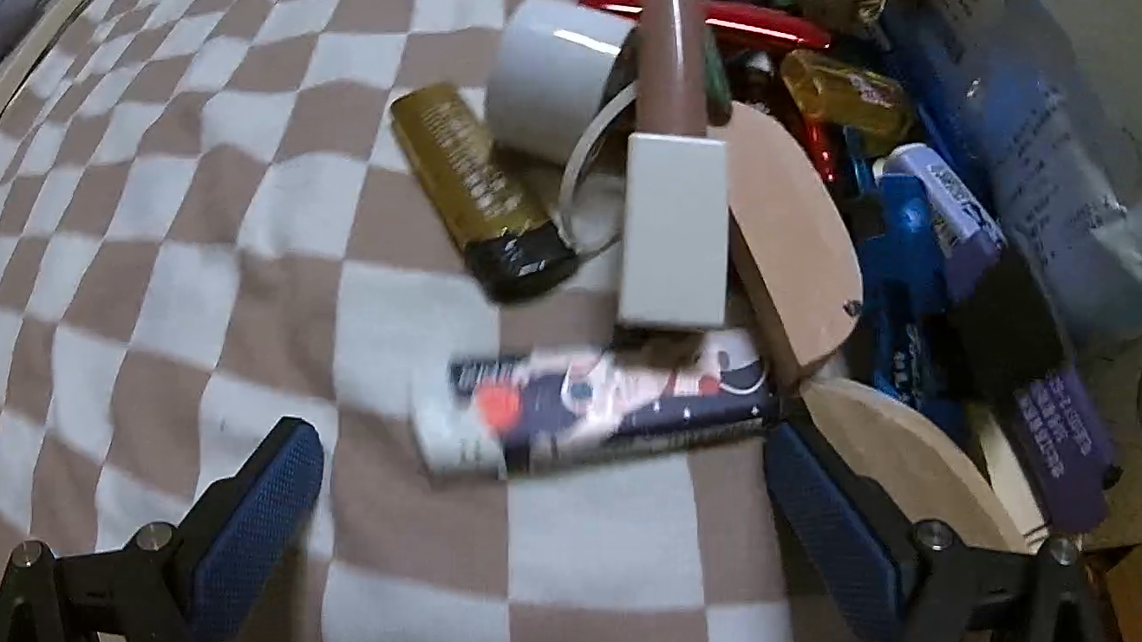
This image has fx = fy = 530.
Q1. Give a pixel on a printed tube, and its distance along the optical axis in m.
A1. (596, 399), 0.107 m

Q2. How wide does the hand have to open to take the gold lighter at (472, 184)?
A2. About 0.021 m, judging by the image.

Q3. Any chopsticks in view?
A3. nope

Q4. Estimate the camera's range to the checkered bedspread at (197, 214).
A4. 0.150 m.

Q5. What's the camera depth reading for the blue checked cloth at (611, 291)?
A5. I don't see a blue checked cloth.

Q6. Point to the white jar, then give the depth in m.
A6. (553, 75), 0.122 m

